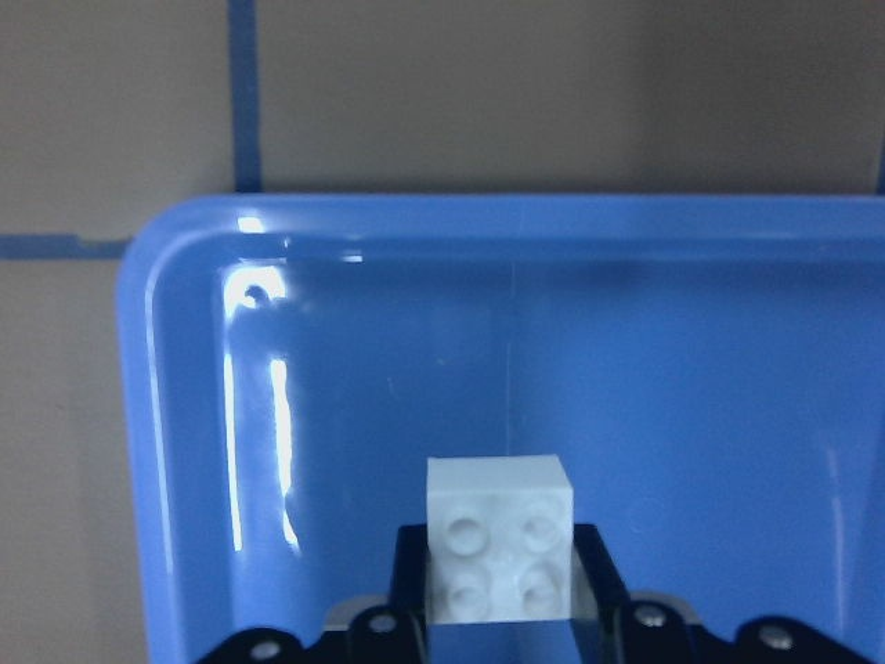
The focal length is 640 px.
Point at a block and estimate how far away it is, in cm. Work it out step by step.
Location: (499, 511)
Opposite edges: (429, 539), (571, 539)
Size in the image = 571 − 429 = 142 px
Actual size ≈ 3.1 cm
Distance = focal length × actual size / size in the image = 640 × 3.1 / 142 = 14.0 cm
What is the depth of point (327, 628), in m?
0.109
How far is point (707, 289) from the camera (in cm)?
24.8
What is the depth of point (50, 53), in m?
0.225
